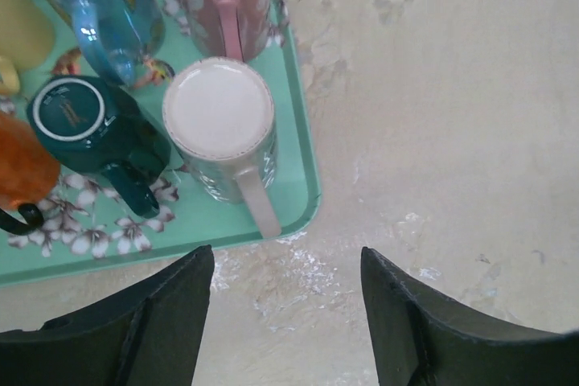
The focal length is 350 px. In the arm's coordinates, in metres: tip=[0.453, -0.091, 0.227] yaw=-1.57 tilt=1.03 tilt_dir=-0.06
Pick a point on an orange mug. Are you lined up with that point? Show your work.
Orange mug: pixel (10, 170)
Where the gripper would land if lowered straight down: (276, 256)
Offset right in the image ≈ -0.224 m
Offset up in the image ≈ 0.069 m
Image right, in the arm's axes = (cos(yaw), sin(yaw)) = (cos(-1.57), sin(-1.57)) = (0.001, -1.000)
Image up, in the arm's axes = (-sin(yaw), cos(yaw)) = (1.000, 0.001)
Move = offset right × image right + offset up × image up = -0.224 × (0.001, -1.000) + 0.069 × (1.000, 0.001) = (0.069, 0.224) m
Goal = tip + move = (0.453, -0.091) + (0.069, 0.224) = (0.522, 0.133) m
Distance to move = √(0.069² + 0.224²) = 0.234 m
Lined up (within 0.02 m)? 0.234 ≥ 0.02, so no
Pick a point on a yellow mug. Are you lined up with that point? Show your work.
Yellow mug: pixel (7, 36)
Where the gripper would land if lowered straight down: (276, 256)
Offset right in the image ≈ -0.246 m
Offset up in the image ≈ 0.194 m
Image right, in the arm's axes = (cos(yaw), sin(yaw)) = (cos(-1.57), sin(-1.57)) = (0.001, -1.000)
Image up, in the arm's axes = (-sin(yaw), cos(yaw)) = (1.000, 0.001)
Move = offset right × image right + offset up × image up = -0.246 × (0.001, -1.000) + 0.194 × (1.000, 0.001) = (0.194, 0.246) m
Goal = tip + move = (0.453, -0.091) + (0.194, 0.246) = (0.647, 0.155) m
Distance to move = √(0.194² + 0.246²) = 0.313 m
Lined up (within 0.02 m)? 0.313 ≥ 0.02, so no
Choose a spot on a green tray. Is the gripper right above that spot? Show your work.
Green tray: pixel (95, 237)
Where the gripper would land if lowered straight down: (276, 256)
Offset right in the image ≈ -0.179 m
Offset up in the image ≈ 0.018 m
Image right, in the arm's axes = (cos(yaw), sin(yaw)) = (cos(-1.57), sin(-1.57)) = (0.001, -1.000)
Image up, in the arm's axes = (-sin(yaw), cos(yaw)) = (1.000, 0.001)
Move = offset right × image right + offset up × image up = -0.179 × (0.001, -1.000) + 0.018 × (1.000, 0.001) = (0.018, 0.179) m
Goal = tip + move = (0.453, -0.091) + (0.018, 0.179) = (0.471, 0.088) m
Distance to move = √(0.018² + 0.179²) = 0.180 m
Lined up (within 0.02 m)? 0.180 ≥ 0.02, so no
